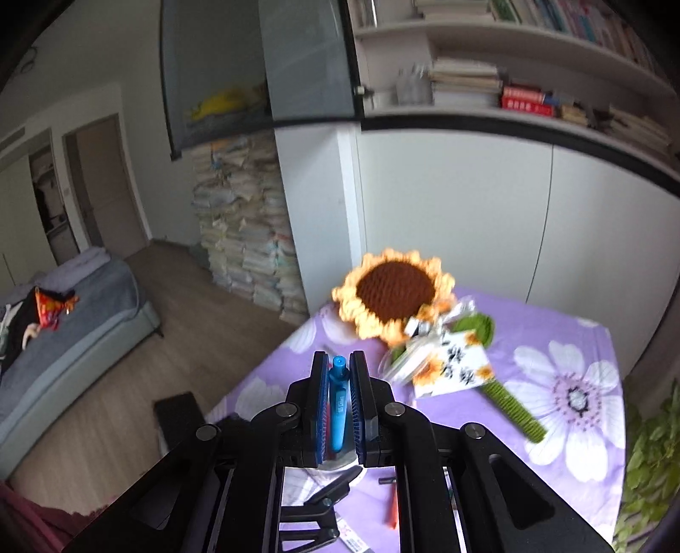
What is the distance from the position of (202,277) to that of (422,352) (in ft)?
6.183

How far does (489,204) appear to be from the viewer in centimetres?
54.2

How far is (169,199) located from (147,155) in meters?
0.711

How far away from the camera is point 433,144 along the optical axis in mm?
540

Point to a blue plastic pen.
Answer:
(338, 403)

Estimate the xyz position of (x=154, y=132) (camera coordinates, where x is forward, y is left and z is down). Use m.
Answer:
(1.789, 1.855, -1.590)

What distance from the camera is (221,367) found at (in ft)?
3.510

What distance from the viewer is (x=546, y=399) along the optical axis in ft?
0.835

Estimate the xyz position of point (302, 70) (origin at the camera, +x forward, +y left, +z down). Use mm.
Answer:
(424, 78, -487)

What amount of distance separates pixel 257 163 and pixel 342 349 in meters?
0.842

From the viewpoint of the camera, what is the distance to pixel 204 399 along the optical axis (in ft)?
3.019

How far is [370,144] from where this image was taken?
629mm

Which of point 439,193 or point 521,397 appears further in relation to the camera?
point 439,193

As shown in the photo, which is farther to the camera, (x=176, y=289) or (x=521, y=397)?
(x=176, y=289)

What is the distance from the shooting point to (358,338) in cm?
41.8

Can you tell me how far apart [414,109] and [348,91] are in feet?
0.600

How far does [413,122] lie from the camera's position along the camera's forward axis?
1.813 feet

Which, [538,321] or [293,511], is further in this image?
[538,321]
